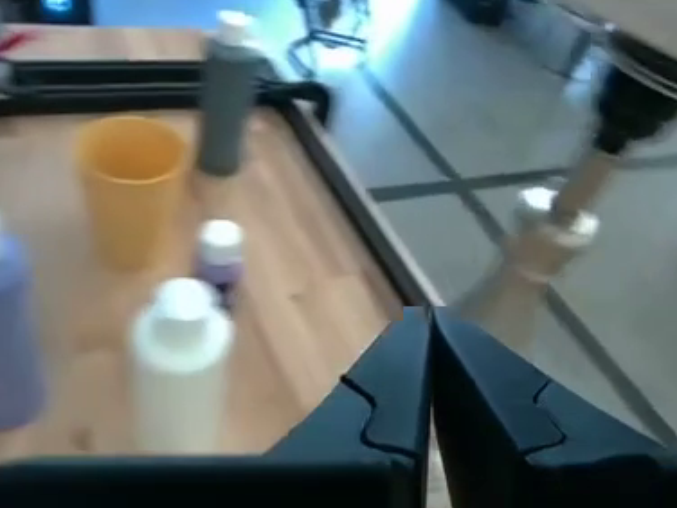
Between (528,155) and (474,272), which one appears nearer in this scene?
(474,272)

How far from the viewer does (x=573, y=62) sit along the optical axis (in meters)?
3.184

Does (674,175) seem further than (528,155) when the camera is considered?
Yes

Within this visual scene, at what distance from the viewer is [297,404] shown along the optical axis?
45.2 centimetres

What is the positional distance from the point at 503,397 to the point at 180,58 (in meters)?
0.766

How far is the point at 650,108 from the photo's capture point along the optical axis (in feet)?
0.712

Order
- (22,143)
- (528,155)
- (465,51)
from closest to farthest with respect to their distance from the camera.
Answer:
1. (22,143)
2. (528,155)
3. (465,51)

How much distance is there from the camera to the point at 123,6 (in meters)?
2.556

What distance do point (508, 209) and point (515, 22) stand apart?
1854 mm

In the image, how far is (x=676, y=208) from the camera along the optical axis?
8.041ft

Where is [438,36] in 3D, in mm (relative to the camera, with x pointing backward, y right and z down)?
(-3142, 550, -1189)

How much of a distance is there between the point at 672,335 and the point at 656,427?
1.378ft

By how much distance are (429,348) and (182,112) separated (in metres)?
0.647

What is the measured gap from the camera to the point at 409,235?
6.336 ft

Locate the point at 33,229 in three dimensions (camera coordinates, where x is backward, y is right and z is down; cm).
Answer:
(-51.3, -25.6, -2.1)

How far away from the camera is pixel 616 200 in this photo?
2.387 meters

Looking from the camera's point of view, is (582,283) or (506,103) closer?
(582,283)

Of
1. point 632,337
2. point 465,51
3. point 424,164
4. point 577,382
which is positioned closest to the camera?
point 577,382

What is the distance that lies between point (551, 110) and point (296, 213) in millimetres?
2586

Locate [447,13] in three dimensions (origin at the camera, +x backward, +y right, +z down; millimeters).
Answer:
(-3432, 657, -1444)

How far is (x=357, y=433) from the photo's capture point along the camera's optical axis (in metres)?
0.063

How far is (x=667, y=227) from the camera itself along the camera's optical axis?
2.331 metres

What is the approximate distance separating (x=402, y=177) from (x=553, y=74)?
5.121 ft
